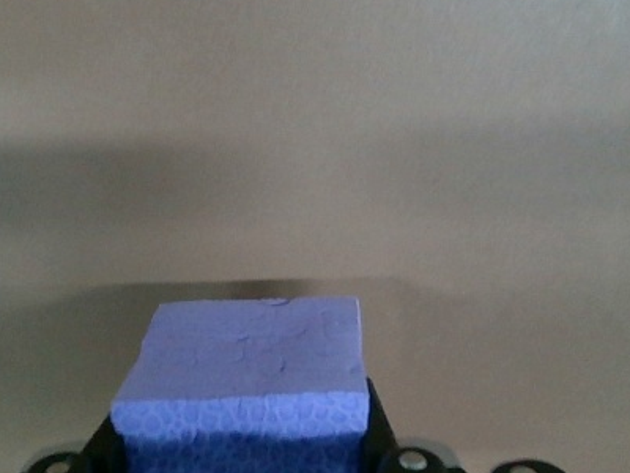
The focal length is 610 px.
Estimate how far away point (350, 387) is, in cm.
13.0
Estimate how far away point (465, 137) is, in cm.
20.8
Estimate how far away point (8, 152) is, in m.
0.218
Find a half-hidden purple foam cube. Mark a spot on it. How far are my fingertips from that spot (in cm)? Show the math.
Where the fingertips would meet: at (251, 402), depth: about 16.4 cm
Half-hidden purple foam cube: at (241, 413), depth: about 12.7 cm
Forward = object depth - fingertip depth = 12.7 - 16.4 = -3.7 cm
Right of the fingertips: about 0.0 cm
Down from the fingertips: about -1.1 cm
Distance = sqrt(forward^2 + right^2 + down^2) = sqrt((-3.7)^2 + 0.0^2 + (-1.1)^2) = 3.9 cm
